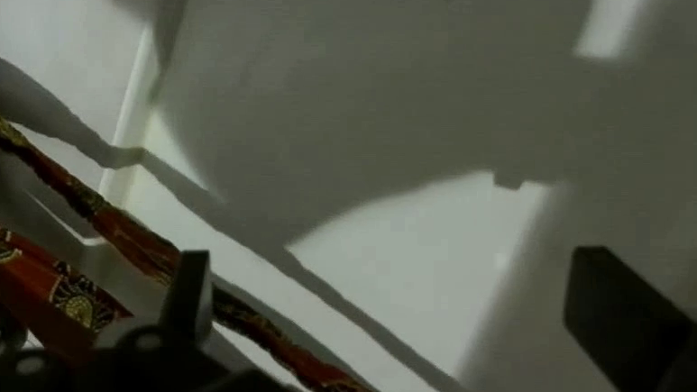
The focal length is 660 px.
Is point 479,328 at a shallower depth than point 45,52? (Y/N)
Y
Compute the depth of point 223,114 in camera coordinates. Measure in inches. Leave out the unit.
10.7
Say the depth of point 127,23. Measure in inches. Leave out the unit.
10.7
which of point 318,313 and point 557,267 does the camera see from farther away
point 318,313
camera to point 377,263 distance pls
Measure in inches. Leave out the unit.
9.7
